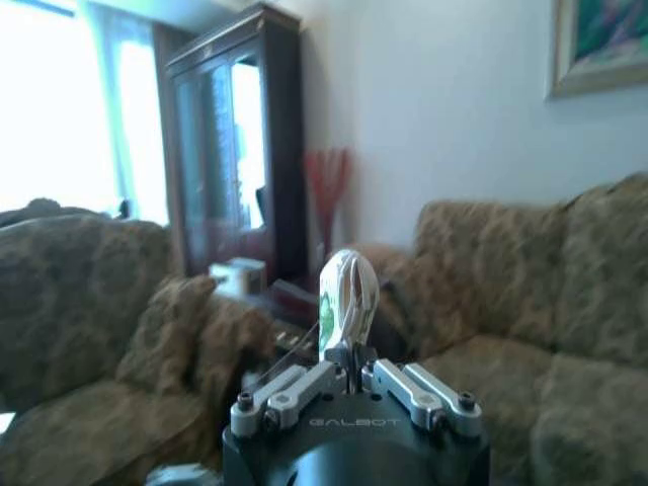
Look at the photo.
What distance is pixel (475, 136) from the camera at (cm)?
I'd say 205.6 centimeters.
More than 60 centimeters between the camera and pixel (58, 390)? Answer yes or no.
Yes.
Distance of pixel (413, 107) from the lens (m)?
Depth: 2.292 meters.
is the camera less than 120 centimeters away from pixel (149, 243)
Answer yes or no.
No.
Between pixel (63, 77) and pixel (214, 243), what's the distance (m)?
The distance is about 1.778 meters.
